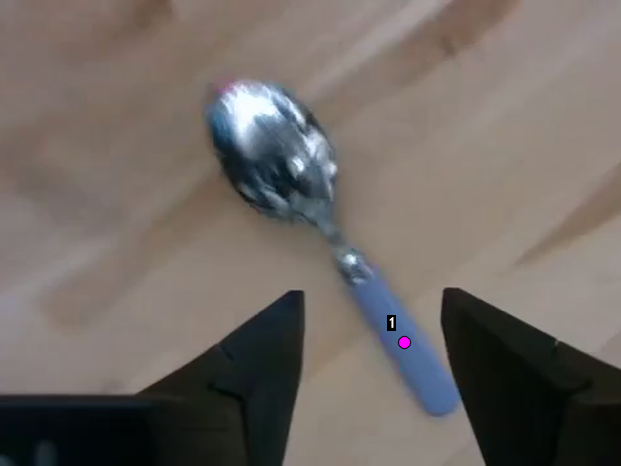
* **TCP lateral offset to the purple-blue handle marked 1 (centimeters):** right 1.7
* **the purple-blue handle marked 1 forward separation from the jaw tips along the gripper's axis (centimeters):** 5.5
